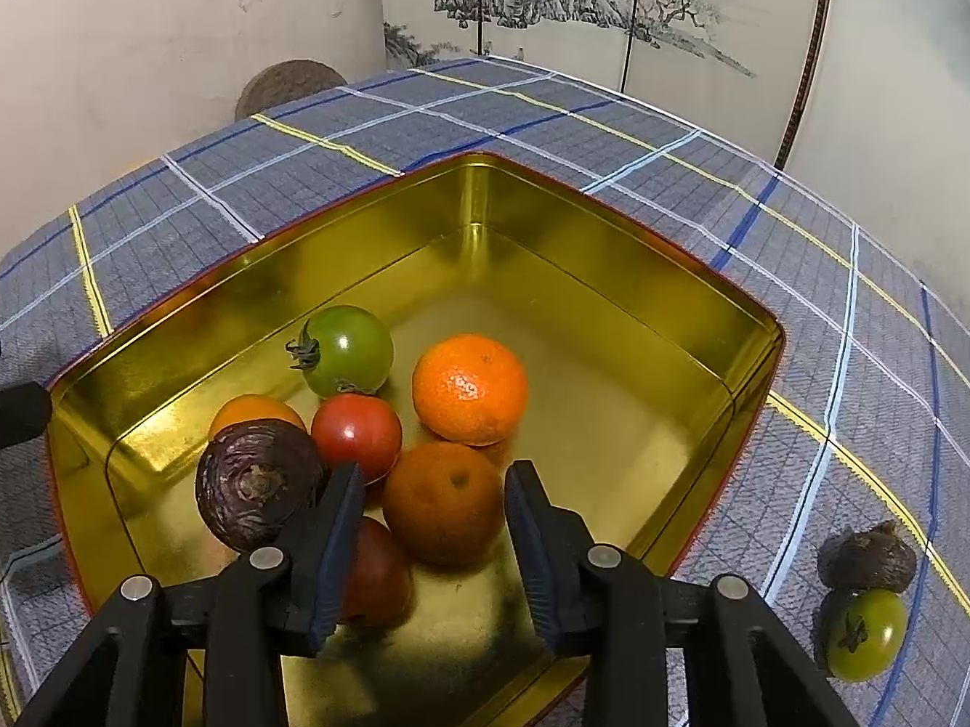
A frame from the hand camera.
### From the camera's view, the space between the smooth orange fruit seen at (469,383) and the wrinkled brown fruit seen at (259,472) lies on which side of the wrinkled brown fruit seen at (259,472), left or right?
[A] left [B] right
[B]

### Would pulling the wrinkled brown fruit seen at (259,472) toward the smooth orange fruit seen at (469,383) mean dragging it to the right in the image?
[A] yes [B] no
[A]

